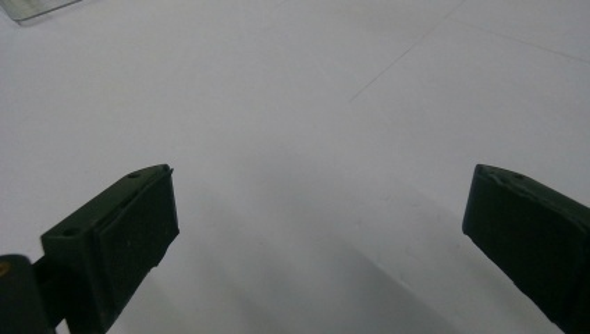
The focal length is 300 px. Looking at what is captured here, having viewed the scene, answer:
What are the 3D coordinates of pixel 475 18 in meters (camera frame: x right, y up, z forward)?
(0.145, 0.119, 0.241)

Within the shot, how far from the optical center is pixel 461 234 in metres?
0.13

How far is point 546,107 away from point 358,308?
0.539ft

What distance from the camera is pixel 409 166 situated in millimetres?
151

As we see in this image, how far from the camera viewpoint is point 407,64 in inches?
7.99

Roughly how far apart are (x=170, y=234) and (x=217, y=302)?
41 mm

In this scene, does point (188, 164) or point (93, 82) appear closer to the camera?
point (188, 164)

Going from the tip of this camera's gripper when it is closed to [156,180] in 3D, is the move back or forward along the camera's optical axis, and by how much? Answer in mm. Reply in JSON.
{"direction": "back", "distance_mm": 34}

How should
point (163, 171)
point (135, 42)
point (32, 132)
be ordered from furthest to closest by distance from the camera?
point (135, 42)
point (32, 132)
point (163, 171)

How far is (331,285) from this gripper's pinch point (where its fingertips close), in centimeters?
4.0

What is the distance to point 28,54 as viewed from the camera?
0.715 feet

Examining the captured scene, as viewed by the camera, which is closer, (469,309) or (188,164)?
(469,309)

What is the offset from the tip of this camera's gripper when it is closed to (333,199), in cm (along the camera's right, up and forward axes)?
(0.9, -0.9, 2.7)

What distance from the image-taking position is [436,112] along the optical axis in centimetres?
17.4

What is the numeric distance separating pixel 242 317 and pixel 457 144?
13.4 centimetres

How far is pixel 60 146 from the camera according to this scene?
16.3 cm

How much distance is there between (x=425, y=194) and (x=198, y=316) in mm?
109

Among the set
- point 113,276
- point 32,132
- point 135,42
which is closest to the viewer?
point 113,276

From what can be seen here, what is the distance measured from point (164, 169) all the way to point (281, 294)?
64mm

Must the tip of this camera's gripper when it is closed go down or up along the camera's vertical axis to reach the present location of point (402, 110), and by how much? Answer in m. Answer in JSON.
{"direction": "up", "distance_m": 0.039}

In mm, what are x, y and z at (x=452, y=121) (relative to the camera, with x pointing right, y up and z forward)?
(89, 25, 169)

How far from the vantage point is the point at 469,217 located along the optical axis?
0.09m

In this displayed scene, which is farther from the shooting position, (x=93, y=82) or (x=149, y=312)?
(x=93, y=82)

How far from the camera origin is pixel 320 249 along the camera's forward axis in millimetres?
125

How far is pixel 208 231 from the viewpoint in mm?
131

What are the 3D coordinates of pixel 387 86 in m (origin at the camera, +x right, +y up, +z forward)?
(0.058, 0.050, 0.189)

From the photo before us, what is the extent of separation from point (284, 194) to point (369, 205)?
39mm
